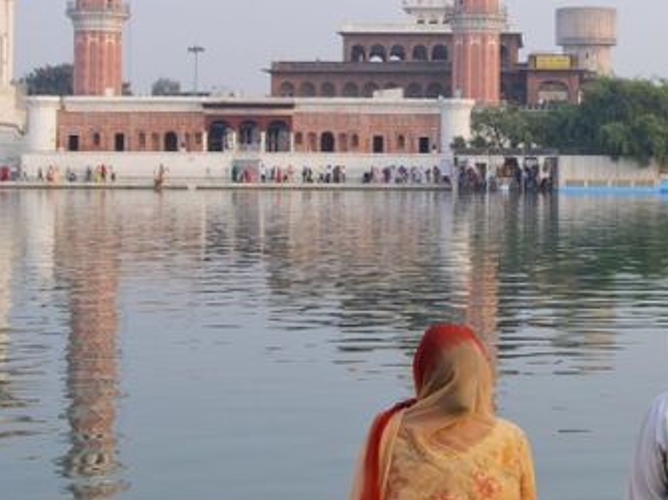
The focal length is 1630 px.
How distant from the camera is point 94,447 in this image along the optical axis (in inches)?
309

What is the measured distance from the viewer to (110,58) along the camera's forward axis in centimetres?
7608

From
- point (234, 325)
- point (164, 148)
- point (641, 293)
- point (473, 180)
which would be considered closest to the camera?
point (234, 325)

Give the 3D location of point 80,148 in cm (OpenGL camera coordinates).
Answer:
(-1109, 452, -7398)

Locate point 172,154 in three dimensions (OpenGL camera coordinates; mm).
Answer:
(-6624, 3989, -68960)

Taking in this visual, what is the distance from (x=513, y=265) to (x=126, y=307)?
238 inches

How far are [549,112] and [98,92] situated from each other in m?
22.1

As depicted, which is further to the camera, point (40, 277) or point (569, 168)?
point (569, 168)

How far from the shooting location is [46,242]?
24.7 meters

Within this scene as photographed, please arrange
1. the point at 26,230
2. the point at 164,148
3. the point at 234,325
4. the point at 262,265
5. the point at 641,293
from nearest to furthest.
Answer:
the point at 234,325 → the point at 641,293 → the point at 262,265 → the point at 26,230 → the point at 164,148

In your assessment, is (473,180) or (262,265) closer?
(262,265)

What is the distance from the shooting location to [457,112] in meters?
68.9

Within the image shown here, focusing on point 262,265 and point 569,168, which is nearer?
point 262,265

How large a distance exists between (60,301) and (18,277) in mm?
2834

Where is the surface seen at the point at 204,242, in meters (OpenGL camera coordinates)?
(-1.92, 0.12, -24.87)

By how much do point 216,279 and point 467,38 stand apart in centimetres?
5604

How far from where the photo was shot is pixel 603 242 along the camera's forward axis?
24.3 metres

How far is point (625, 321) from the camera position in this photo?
12854 mm

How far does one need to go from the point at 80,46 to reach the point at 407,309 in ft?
210

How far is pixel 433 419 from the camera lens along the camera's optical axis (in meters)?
4.26

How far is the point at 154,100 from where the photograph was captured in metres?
73.9

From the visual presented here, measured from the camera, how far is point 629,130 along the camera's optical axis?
6032 centimetres

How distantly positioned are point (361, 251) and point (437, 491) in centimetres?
1774
